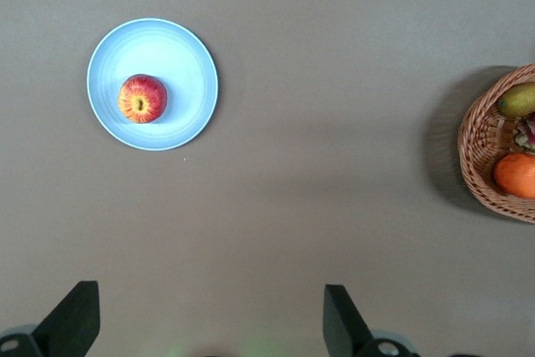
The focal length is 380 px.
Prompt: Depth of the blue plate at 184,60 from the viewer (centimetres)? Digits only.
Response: 59

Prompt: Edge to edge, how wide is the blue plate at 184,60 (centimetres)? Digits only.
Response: 20

